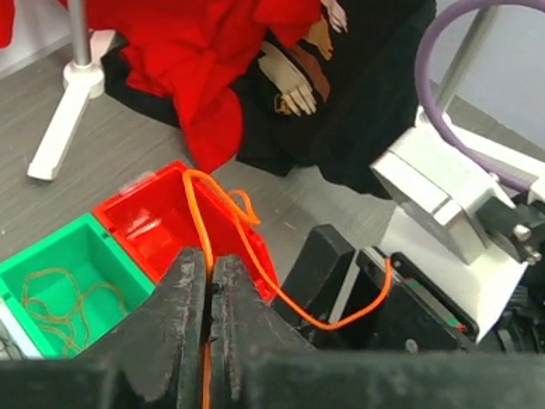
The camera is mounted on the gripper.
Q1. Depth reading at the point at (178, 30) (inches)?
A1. 32.1 inches

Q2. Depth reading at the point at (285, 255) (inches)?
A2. 28.5 inches

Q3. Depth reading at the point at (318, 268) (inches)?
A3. 10.5 inches

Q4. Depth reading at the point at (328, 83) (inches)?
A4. 28.6 inches

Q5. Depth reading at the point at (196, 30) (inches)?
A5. 31.8 inches

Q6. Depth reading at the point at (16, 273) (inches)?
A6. 22.7 inches

